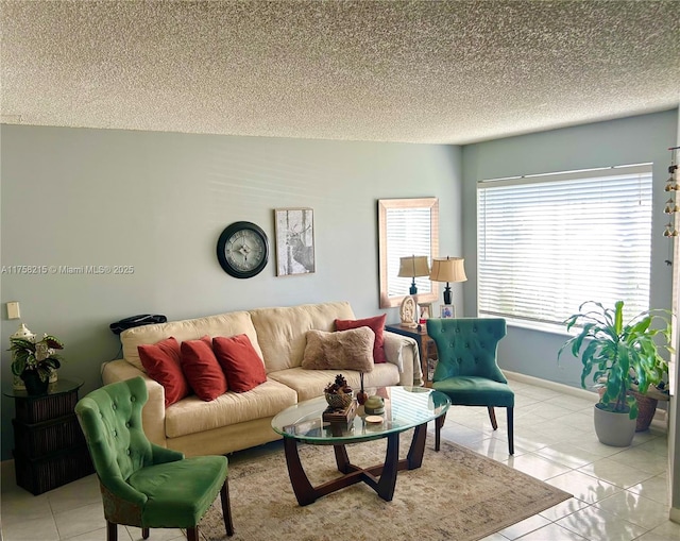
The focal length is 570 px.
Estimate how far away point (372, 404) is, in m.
3.520
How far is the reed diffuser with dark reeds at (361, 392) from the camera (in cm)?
363.7
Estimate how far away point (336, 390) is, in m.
3.453
